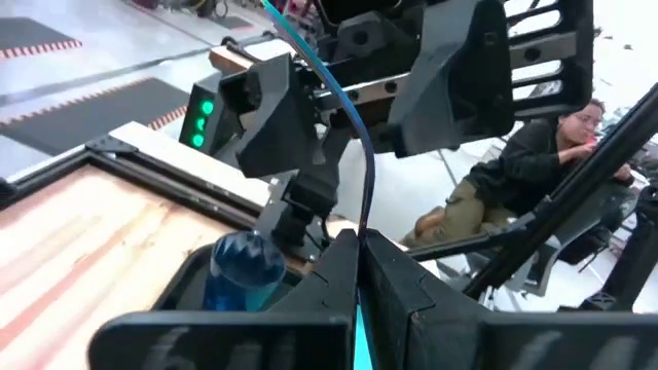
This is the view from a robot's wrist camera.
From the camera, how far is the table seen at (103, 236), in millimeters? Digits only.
464
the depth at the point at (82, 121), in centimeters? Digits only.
200.2
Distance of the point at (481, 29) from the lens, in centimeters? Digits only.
12.6
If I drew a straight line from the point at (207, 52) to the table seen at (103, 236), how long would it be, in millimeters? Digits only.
4146
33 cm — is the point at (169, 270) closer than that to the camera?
No.
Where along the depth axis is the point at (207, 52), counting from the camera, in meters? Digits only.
4.044
